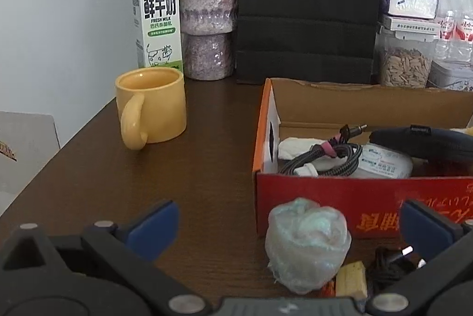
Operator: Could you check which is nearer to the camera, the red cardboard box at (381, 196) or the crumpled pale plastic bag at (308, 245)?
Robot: The crumpled pale plastic bag.
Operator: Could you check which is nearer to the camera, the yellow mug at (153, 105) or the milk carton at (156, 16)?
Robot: The yellow mug.
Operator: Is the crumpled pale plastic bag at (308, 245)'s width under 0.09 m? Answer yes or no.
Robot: Yes.
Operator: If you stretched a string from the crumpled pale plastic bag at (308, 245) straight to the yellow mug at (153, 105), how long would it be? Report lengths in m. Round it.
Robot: Approx. 0.28 m.
